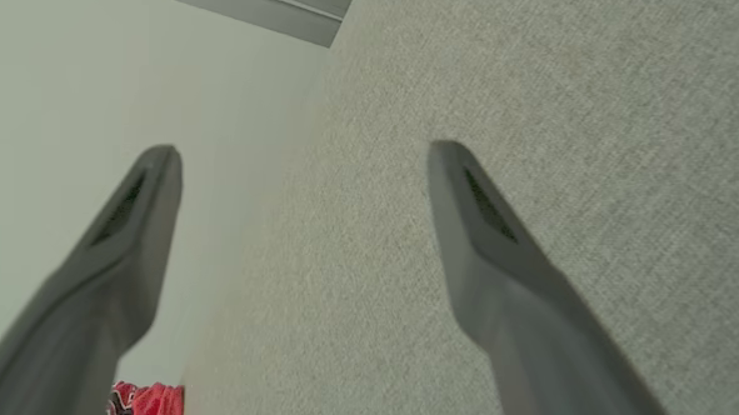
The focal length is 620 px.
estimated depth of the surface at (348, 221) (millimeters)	337
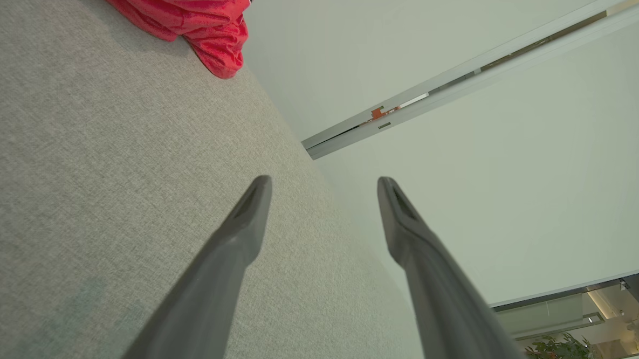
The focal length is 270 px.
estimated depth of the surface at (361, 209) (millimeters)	901
